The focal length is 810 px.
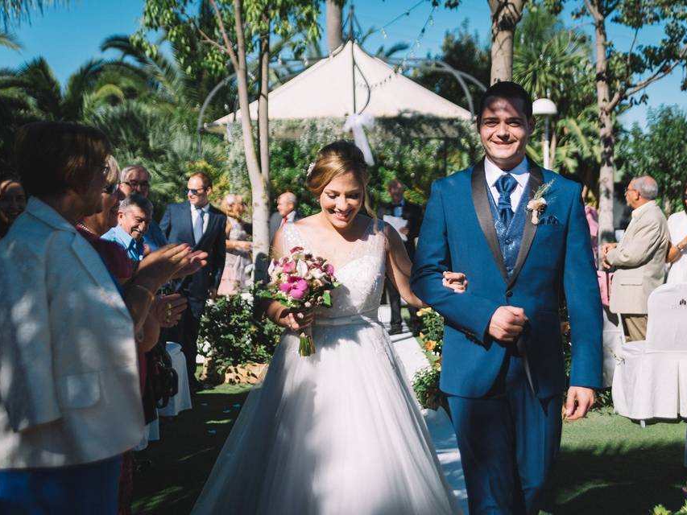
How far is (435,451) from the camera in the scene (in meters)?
4.38

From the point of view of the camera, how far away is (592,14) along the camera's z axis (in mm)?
14265

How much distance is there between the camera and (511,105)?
10.8ft

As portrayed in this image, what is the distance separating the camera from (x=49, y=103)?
26069 millimetres

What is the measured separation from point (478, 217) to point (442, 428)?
371 cm

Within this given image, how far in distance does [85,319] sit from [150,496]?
3.40 meters

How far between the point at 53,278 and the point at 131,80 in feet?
101

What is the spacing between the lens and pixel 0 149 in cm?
1537

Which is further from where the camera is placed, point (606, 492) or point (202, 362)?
point (202, 362)

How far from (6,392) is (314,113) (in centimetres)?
1424

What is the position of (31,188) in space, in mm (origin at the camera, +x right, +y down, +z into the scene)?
(-993, -219, 2595)

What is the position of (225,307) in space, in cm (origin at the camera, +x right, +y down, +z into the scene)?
(-139, 59, 953)

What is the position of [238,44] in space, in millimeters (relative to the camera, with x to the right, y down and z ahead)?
(-1455, -2962, 11271)

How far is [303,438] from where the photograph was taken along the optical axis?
4055 mm

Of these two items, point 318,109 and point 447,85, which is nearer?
point 318,109

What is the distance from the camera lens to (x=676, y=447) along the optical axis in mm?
6362

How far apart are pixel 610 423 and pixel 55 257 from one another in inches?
231

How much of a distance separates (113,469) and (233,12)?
391 inches

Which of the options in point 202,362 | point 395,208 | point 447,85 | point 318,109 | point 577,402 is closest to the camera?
point 577,402

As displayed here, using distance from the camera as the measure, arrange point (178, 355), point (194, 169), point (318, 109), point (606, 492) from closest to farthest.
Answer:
point (606, 492) → point (178, 355) → point (318, 109) → point (194, 169)

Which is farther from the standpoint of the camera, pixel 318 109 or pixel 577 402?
pixel 318 109

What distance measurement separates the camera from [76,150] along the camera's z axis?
2.57 metres

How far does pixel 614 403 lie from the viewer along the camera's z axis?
739 cm
